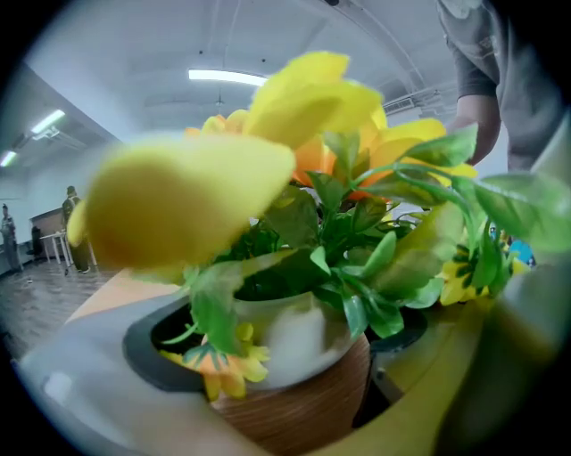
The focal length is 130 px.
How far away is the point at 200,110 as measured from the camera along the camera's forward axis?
2.120m
